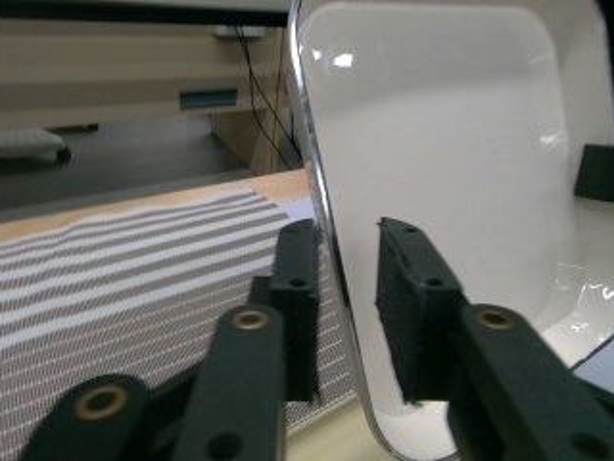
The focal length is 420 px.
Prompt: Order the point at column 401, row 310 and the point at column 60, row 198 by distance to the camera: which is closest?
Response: The point at column 401, row 310.

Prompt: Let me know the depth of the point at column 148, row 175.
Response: 167 cm.

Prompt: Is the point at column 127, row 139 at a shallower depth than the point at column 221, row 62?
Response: No.

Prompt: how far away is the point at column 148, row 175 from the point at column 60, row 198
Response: 33 cm.

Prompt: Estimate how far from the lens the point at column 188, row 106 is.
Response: 143 cm.

